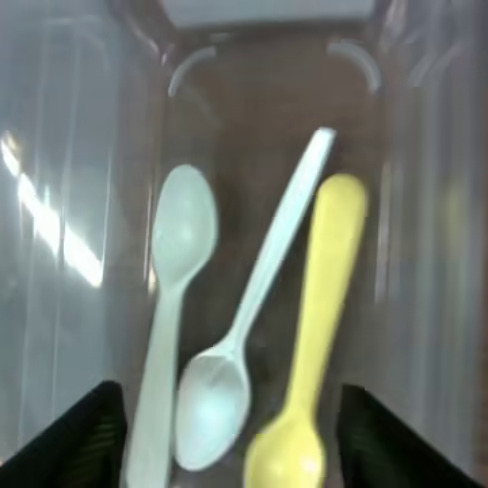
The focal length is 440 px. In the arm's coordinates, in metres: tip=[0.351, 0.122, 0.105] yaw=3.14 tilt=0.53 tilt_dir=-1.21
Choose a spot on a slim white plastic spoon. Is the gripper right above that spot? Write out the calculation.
Slim white plastic spoon: at (255, 305)
Spot straight below the gripper: (279, 333)
Offset right in the image ≈ -0.010 m
Offset up in the image ≈ 0.012 m
Image right, in the arm's axes = (cos(yaw), sin(yaw)) = (cos(3.14), sin(3.14)) = (-1.000, 0.002)
Image up, in the arm's axes = (-sin(yaw), cos(yaw)) = (-0.002, -1.000)
Move = offset right * image right + offset up * image up = -0.010 * (-1.000, 0.002) + 0.012 * (-0.002, -1.000) = (0.010, -0.012) m
Target = tip + move = (0.351, 0.122) + (0.010, -0.012) = (0.361, 0.110) m
Distance to move = sqrt(0.010^2 + (-0.012)^2) = 0.016 m
Lined up (within 0.02 m)? 0.016 < 0.02, so yes
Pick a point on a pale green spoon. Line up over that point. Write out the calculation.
Pale green spoon: at (174, 312)
Spot straight below the gripper: (279, 333)
Offset right in the image ≈ -0.051 m
Offset up in the image ≈ 0.008 m
Image right, in the arm's axes = (cos(yaw), sin(yaw)) = (cos(3.14), sin(3.14)) = (-1.000, 0.002)
Image up, in the arm's axes = (-sin(yaw), cos(yaw)) = (-0.002, -1.000)
Move = offset right * image right + offset up * image up = -0.051 * (-1.000, 0.002) + 0.008 * (-0.002, -1.000) = (0.051, -0.008) m
Target = tip + move = (0.351, 0.122) + (0.051, -0.008) = (0.402, 0.114) m
Distance to move = sqrt(0.051^2 + (-0.008)^2) = 0.052 m
Lined up to begin with (within 0.02 m)? 0.052 >= 0.02, so no
